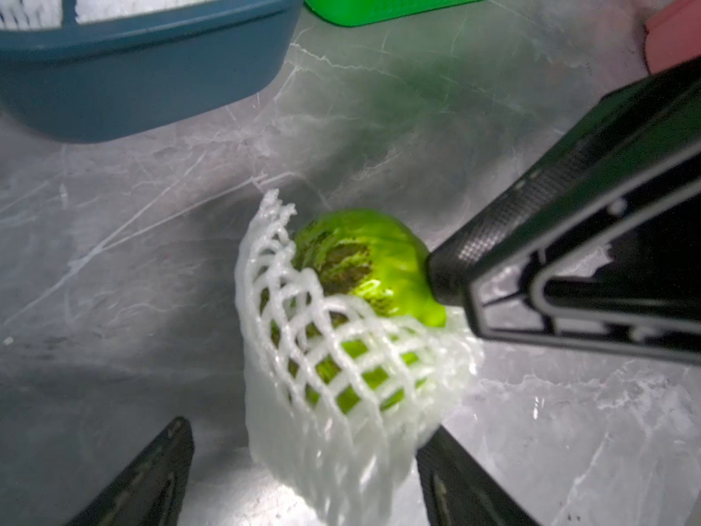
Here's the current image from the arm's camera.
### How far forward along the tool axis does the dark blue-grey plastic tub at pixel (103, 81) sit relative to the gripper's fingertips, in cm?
5.7cm

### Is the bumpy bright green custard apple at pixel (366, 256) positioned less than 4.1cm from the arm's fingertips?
nope

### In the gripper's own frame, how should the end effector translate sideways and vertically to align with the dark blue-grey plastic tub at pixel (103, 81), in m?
left: 0.072m, up: 0.096m

